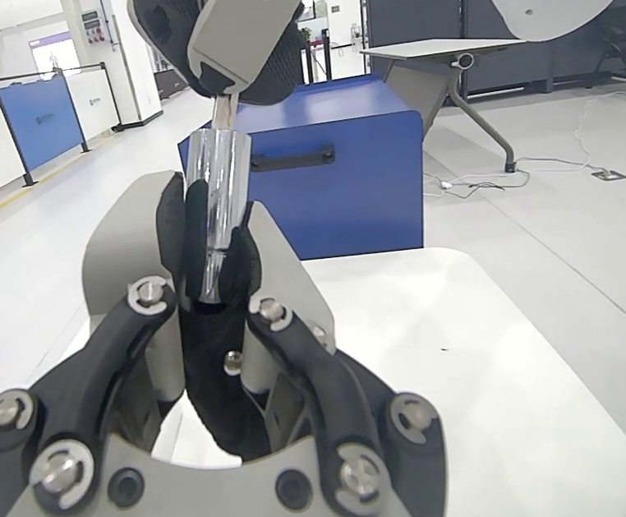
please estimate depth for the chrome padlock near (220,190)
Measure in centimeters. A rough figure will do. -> 11 cm.
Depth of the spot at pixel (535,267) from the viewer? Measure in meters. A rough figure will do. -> 1.75 m.
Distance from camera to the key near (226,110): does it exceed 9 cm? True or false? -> True.
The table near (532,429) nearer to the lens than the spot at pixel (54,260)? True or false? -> True.
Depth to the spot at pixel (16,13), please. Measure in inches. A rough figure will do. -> 183 in.
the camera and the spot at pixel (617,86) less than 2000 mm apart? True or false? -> False.
